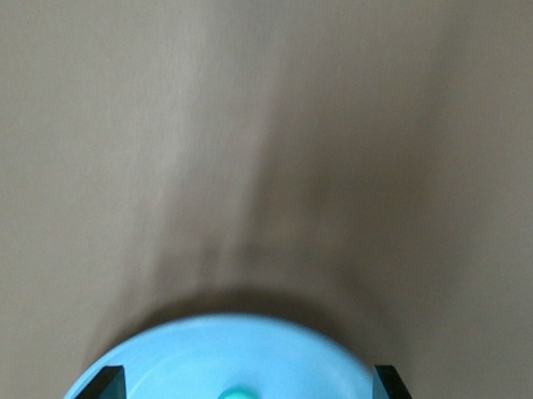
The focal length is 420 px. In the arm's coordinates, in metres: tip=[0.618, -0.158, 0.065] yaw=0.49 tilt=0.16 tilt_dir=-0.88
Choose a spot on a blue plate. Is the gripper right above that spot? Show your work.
Blue plate: pixel (236, 391)
Going straight down, the gripper lands at: (254, 295)
Error right in the image: about -0.012 m
Error up in the image: about -0.057 m
Image right, in the arm's axes = (cos(yaw), sin(yaw)) = (cos(0.49), sin(0.49)) = (0.882, 0.471)
Image up, in the arm's axes = (-sin(yaw), cos(yaw)) = (-0.471, 0.882)
Move = error right * image right + error up * image up = -0.012 * (0.882, 0.471) + (-0.057) * (-0.471, 0.882) = (0.016, -0.056) m
Target = tip + move = (0.618, -0.158) + (0.016, -0.056) = (0.634, -0.214) m
Length of the move = sqrt(0.016^2 + (-0.056)^2) = 0.058 m
Lined up (within 0.02 m)? 0.058 >= 0.02, so no
